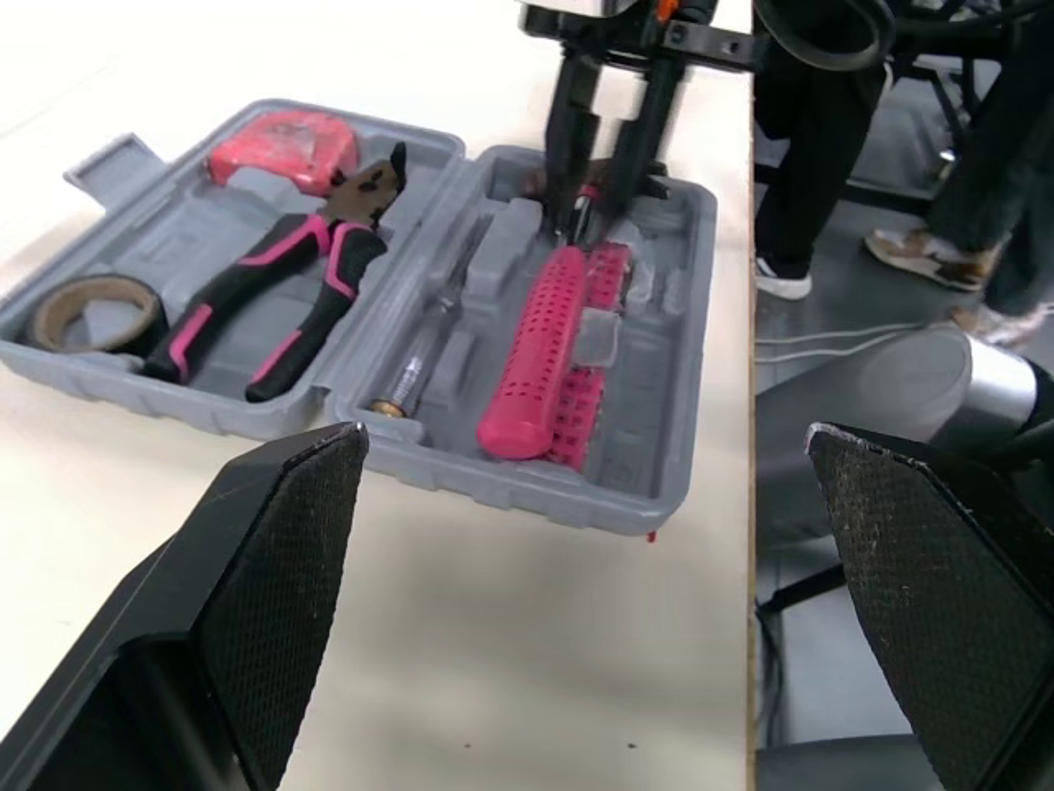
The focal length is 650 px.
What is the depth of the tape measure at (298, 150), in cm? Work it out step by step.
Actual span ~ 6.4 cm
Edges: (224, 141), (358, 159)
Apparent span = sqrt((358 - 224)**2 + (159 - 141)**2) = 135 px
Distance from the camera = focal length * actual span / apparent span = 650 * 6.4 / 135 = 30.8 cm
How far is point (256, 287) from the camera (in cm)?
25.6
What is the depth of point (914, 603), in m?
0.075
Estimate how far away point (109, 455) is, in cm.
20.5
